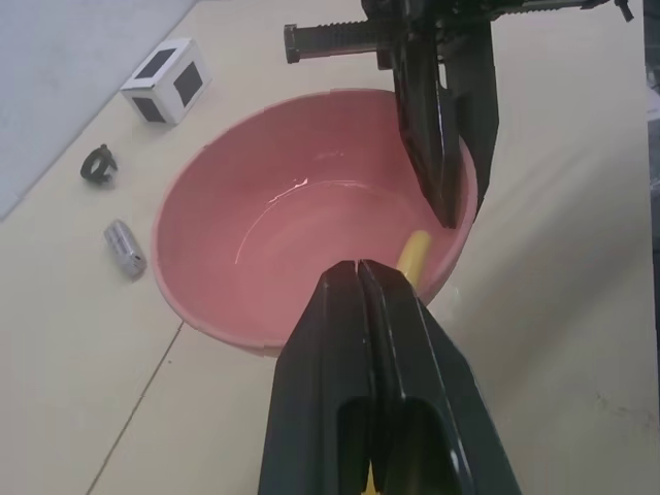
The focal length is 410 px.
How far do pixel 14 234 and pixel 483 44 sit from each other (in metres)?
0.566

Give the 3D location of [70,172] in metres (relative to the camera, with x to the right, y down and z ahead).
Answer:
(-0.349, -0.103, 0.540)

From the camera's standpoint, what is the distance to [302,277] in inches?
7.17

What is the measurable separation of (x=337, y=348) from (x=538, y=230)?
0.281m

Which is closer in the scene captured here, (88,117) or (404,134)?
(404,134)

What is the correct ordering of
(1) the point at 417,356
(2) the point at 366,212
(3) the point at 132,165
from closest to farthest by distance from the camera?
(1) the point at 417,356 → (2) the point at 366,212 → (3) the point at 132,165

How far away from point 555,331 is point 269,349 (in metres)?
0.211

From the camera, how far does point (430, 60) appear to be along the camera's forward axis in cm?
14.4

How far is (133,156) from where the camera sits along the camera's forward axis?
51.5 cm

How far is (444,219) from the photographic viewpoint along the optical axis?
15.5cm

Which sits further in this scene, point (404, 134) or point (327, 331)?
point (404, 134)

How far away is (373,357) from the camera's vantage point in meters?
0.065

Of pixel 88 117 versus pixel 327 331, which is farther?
pixel 88 117

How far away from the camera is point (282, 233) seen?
20.0cm

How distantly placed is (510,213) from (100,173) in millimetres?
458

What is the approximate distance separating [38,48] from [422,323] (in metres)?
0.691

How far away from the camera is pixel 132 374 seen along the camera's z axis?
326 millimetres

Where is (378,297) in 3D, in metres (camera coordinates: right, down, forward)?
(0.009, 0.009, 0.073)

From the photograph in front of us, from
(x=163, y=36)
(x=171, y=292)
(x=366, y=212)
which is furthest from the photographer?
(x=163, y=36)

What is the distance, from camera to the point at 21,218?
1.676 feet

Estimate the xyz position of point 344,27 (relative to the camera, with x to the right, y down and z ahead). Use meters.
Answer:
(0.006, -0.089, 0.161)

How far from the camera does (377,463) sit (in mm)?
63

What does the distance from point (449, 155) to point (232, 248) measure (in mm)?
109
